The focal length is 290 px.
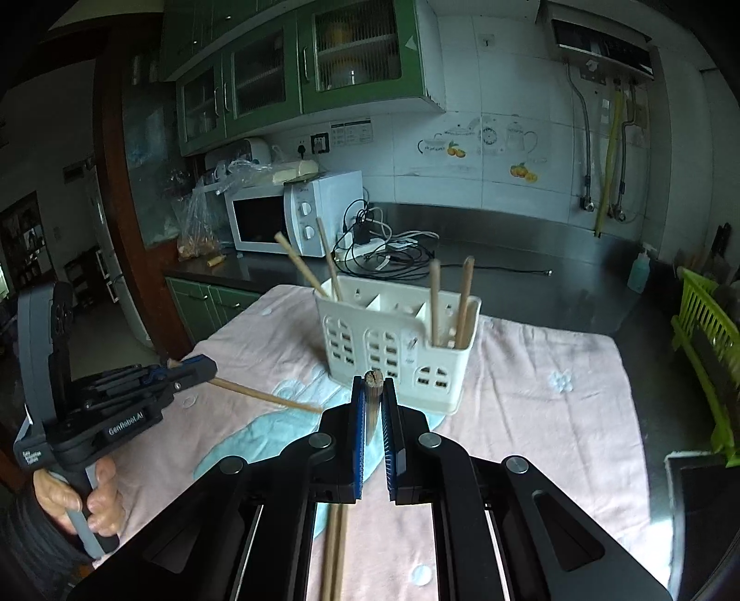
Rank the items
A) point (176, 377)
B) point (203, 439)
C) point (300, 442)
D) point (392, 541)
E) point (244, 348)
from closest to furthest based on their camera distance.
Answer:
point (300, 442) → point (176, 377) → point (392, 541) → point (203, 439) → point (244, 348)

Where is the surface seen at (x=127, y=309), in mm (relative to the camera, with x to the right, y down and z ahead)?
(-1842, -35, 1596)

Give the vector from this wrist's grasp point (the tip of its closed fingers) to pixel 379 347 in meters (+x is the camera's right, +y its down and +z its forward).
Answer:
(0.012, 0.002, 0.201)

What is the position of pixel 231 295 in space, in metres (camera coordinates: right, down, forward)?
(-0.458, -0.065, 0.874)

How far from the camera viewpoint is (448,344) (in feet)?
1.073

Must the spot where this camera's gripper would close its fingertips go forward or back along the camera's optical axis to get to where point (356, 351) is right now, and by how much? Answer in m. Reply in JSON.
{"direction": "forward", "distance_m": 0.226}

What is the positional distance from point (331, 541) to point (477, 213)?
1010 millimetres

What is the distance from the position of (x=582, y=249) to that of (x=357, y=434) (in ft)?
3.542

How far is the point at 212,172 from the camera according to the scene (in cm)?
106.4

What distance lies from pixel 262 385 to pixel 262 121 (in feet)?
2.736

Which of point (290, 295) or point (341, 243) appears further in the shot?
point (341, 243)

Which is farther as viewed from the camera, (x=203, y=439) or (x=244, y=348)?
(x=244, y=348)

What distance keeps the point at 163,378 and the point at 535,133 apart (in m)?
1.091

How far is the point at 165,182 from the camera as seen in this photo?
101.5cm

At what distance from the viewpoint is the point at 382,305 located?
373 millimetres

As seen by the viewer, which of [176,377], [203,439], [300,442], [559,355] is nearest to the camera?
[300,442]

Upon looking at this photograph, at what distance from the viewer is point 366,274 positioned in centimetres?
77.0

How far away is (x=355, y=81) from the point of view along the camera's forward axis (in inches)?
26.38

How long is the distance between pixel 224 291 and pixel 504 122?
111.7 centimetres

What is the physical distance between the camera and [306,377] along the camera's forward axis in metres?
0.424

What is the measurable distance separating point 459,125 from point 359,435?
3.389 feet

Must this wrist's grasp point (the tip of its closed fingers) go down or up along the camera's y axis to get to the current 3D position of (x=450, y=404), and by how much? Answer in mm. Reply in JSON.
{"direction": "down", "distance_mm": 77}

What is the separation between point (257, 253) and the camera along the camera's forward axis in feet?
3.297

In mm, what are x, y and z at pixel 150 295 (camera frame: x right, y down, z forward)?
(-1003, -89, 1020)

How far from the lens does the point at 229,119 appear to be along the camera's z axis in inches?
30.18

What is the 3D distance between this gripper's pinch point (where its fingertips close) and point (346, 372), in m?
0.267

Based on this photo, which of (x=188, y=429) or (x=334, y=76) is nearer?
(x=188, y=429)
